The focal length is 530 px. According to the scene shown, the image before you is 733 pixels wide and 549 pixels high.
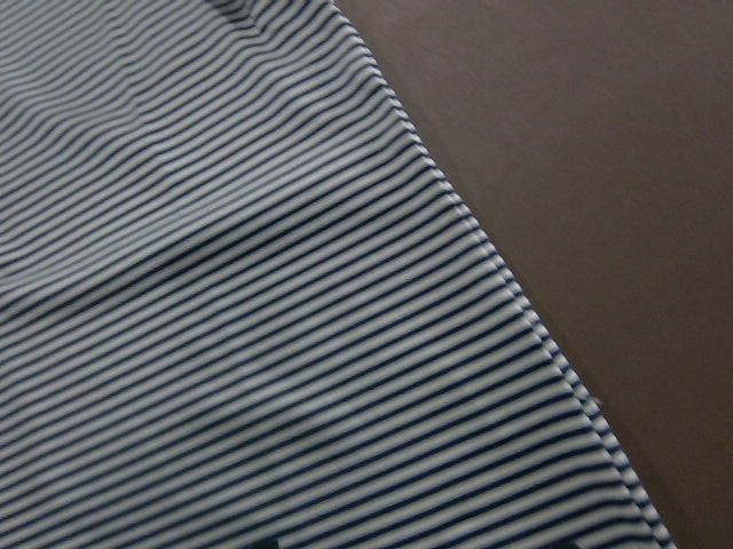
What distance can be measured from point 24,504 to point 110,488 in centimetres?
4.6

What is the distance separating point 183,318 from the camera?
23.8 cm

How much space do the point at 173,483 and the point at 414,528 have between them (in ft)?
0.34

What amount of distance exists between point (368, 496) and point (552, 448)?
71 millimetres

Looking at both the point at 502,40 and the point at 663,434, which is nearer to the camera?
the point at 663,434

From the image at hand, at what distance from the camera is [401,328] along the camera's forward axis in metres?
0.21

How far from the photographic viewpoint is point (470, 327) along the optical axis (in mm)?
206

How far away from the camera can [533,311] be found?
7.97 inches

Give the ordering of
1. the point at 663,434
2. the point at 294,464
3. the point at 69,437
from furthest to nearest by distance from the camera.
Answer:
the point at 69,437
the point at 294,464
the point at 663,434

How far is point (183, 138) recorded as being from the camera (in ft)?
0.85

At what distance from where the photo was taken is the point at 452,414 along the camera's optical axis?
20.1 cm

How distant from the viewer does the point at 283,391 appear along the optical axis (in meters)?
0.22

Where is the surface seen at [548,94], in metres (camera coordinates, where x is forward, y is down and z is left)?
(0.218, -0.074, -0.074)

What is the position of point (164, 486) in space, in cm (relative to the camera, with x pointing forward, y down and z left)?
(22.3, 9.0, 8.6)

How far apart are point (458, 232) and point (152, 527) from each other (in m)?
0.18

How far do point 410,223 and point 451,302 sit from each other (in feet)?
0.12

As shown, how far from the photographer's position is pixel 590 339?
0.20m

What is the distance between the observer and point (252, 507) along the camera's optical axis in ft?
0.70

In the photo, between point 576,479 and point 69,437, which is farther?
point 69,437

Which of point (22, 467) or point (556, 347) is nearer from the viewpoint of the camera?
point (556, 347)

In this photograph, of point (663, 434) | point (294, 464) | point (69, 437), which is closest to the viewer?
point (663, 434)

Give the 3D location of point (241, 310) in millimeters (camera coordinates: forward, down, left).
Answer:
(231, 17, 55)

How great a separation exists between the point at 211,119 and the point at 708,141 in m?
0.21
